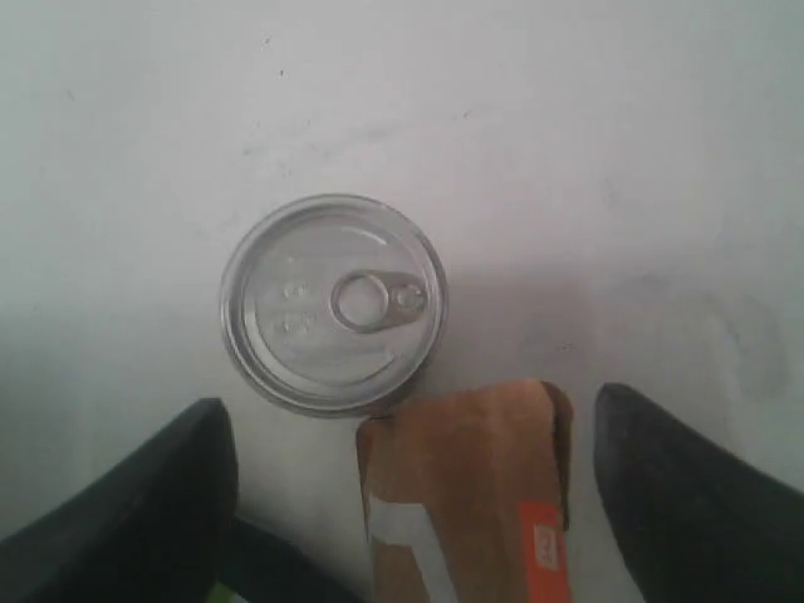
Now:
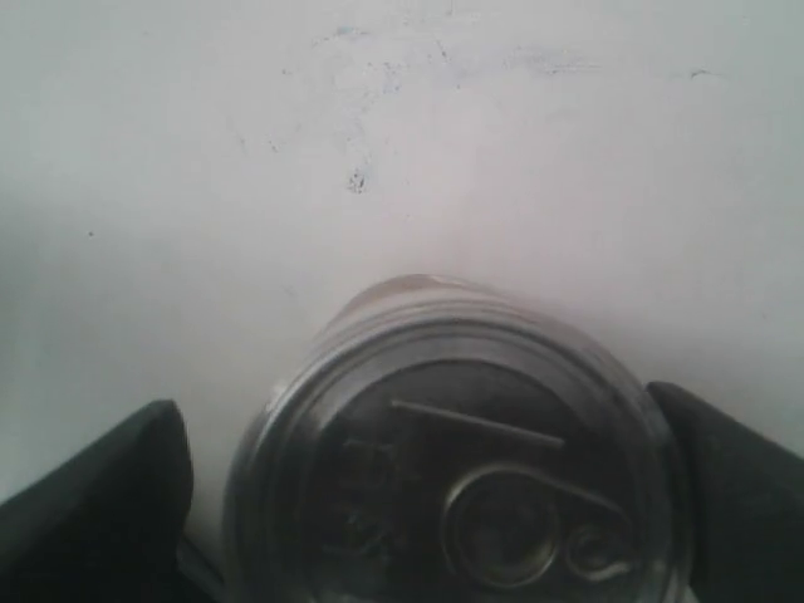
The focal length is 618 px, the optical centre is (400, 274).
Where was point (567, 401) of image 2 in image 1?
[372, 233]
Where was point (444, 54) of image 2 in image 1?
[313, 146]
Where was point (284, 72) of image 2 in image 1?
[217, 185]
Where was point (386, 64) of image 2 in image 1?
[279, 162]
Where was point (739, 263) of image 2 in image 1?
[538, 212]
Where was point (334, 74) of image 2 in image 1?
[249, 177]
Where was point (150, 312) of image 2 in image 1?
[164, 357]
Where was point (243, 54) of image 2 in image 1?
[188, 182]
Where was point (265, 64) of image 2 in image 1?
[204, 184]
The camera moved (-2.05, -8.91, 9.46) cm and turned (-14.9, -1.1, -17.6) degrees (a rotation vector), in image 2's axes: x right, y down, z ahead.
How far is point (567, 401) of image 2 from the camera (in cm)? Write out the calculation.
In image 1: (372, 233)
Lens distortion: small
Without the rotation = (372, 233) rotated by (14.9, 1.1, 17.6) degrees = (423, 62)
Parallax in y = 62 - 401 = -339 px
Pixels from centre = 62 - 274 = -212 px
Depth = (focal length * move down - pixels from centre * move ahead) / parallax = (618 * (-8.91) - (-212) * 9.46) / (-339) = (-5506.38 - (-2005.52)) / (-339) = -3500.86 / (-339) = 10.3 cm
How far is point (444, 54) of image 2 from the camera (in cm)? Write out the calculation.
In image 1: (313, 146)
Lens distortion: small
Without the rotation = (313, 146) rotated by (14.9, 1.1, 17.6) degrees = (390, -54)
Parallax in y = -54 - 54 = -108 px
Pixels from centre = -54 - 274 = -328 px
Depth = (focal length * move down - pixels from centre * move ahead) / parallax = (618 * (-8.91) - (-328) * 9.46) / (-108) = (-5506.38 - (-3102.88)) / (-108) = -2403.5 / (-108) = 22.3 cm
